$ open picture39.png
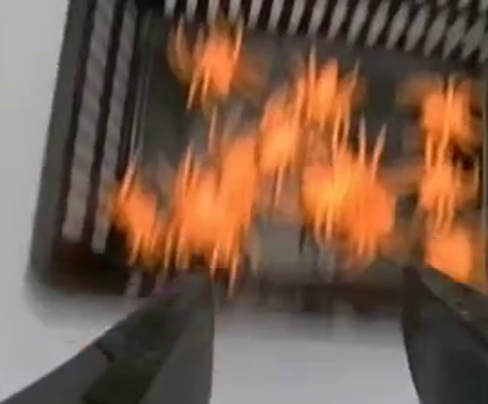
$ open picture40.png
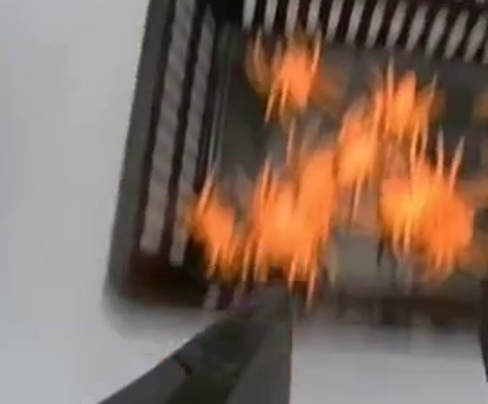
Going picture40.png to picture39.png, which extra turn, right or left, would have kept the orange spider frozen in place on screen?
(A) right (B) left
(B) left

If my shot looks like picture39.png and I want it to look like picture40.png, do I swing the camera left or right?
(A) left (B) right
(A) left

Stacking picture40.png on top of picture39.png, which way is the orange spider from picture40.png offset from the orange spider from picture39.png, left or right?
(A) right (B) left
(A) right

